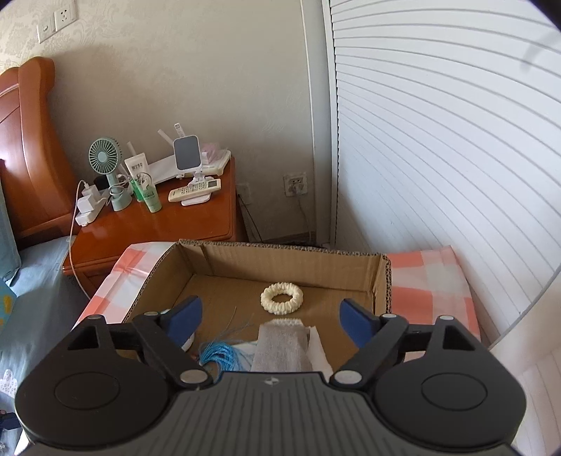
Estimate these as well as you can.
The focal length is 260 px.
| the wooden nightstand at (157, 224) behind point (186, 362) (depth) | 20.4 inches |
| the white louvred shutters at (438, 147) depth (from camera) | 12.5 inches |
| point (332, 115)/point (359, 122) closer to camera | point (359, 122) |
